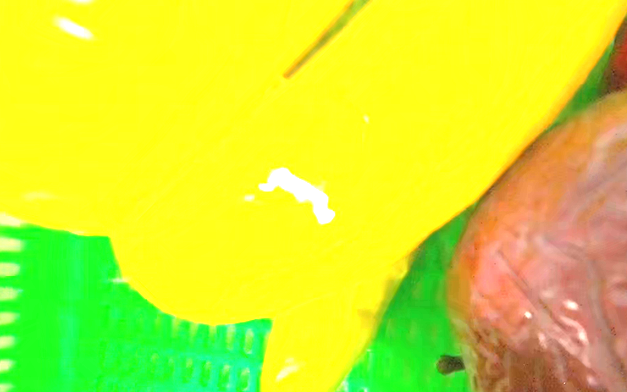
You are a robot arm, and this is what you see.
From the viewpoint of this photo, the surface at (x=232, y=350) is 14 cm away.
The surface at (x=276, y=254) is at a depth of 6 cm.
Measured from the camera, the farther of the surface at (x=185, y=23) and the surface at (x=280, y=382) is the surface at (x=280, y=382).
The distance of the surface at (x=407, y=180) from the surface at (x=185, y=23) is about 3 cm.
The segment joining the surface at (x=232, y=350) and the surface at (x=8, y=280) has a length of 7 cm.
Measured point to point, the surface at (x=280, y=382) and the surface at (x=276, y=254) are 5 cm apart.
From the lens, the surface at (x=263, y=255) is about 6 cm away.
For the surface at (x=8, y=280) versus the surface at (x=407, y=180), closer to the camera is the surface at (x=407, y=180).
